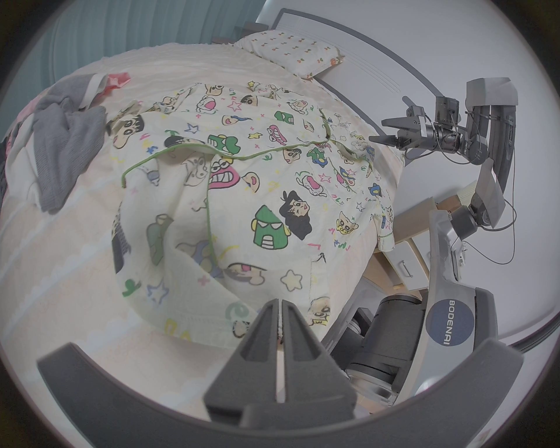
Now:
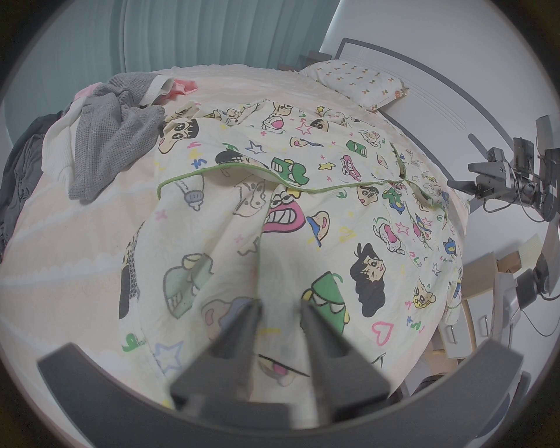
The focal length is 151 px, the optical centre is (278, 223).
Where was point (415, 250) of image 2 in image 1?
[337, 193]
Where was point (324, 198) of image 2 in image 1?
[253, 161]
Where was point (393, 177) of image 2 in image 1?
[319, 138]
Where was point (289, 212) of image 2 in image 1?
[227, 173]
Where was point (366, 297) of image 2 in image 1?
[294, 227]
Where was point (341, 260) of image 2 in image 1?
[271, 204]
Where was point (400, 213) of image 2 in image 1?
[322, 166]
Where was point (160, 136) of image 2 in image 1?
[108, 135]
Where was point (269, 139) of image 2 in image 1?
[204, 120]
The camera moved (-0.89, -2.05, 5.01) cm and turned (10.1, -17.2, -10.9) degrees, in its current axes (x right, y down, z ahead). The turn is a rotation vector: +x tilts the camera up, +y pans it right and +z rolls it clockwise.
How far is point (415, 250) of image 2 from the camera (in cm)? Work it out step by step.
Same point in image 1: (337, 193)
Lens distortion: too large to triangulate
Depth ≈ 15.5 cm
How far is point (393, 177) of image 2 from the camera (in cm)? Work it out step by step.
Same point in image 1: (319, 138)
Lens distortion: too large to triangulate
Depth ≈ 24.4 cm
